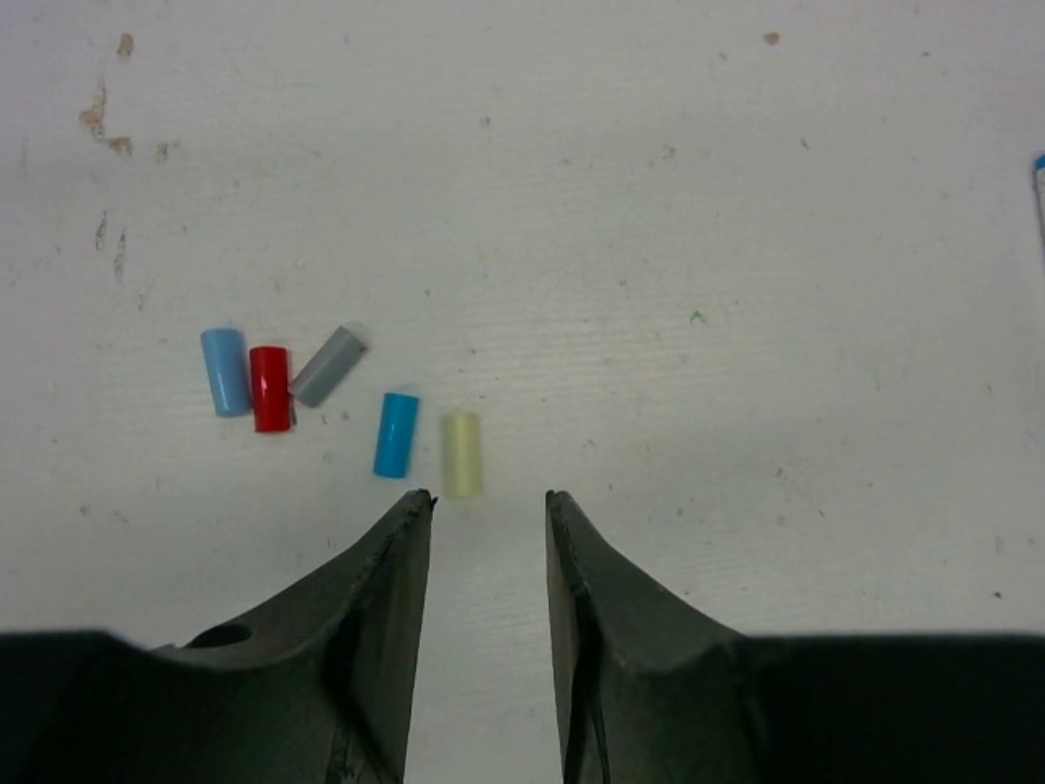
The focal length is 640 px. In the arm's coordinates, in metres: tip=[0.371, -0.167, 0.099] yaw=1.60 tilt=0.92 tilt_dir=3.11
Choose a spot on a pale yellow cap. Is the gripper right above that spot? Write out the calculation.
Pale yellow cap: pixel (462, 458)
Spot straight below the gripper: (487, 481)
Error right in the picture ≈ -0.010 m
Error up in the picture ≈ 0.008 m
Picture right, in the arm's axes = (cos(yaw), sin(yaw)) = (cos(1.60), sin(1.60)) = (-0.029, 1.000)
Picture up, in the arm's axes = (-sin(yaw), cos(yaw)) = (-1.000, -0.029)
Move = error right × picture right + error up × picture up = -0.010 × (-0.029, 1.000) + 0.008 × (-1.000, -0.029) = (-0.008, -0.010) m
Goal = tip + move = (0.371, -0.167) + (-0.008, -0.010) = (0.363, -0.177) m
Distance to move = √((-0.008)² + (-0.010)²) = 0.013 m
Lined up (within 0.02 m)? 0.013 < 0.02, so yes
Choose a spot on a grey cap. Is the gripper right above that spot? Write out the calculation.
Grey cap: pixel (343, 350)
Spot straight below the gripper: (487, 481)
Error right in the picture ≈ -0.053 m
Error up in the picture ≈ 0.047 m
Picture right, in the arm's axes = (cos(yaw), sin(yaw)) = (cos(1.60), sin(1.60)) = (-0.029, 1.000)
Picture up, in the arm's axes = (-sin(yaw), cos(yaw)) = (-1.000, -0.029)
Move = error right × picture right + error up × picture up = -0.053 × (-0.029, 1.000) + 0.047 × (-1.000, -0.029) = (-0.045, -0.054) m
Goal = tip + move = (0.371, -0.167) + (-0.045, -0.054) = (0.326, -0.221) m
Distance to move = √((-0.045)² + (-0.054)²) = 0.070 m
Lined up (within 0.02 m)? 0.070 ≥ 0.02, so no
